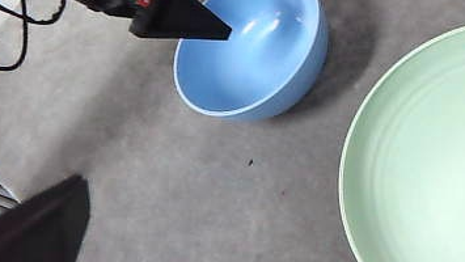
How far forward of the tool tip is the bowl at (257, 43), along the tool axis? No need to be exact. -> The bowl at (257, 43) is 38 centimetres ahead.
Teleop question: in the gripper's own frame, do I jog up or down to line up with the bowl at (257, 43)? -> The gripper should go down.
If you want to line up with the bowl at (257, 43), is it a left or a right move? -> Left, I think.
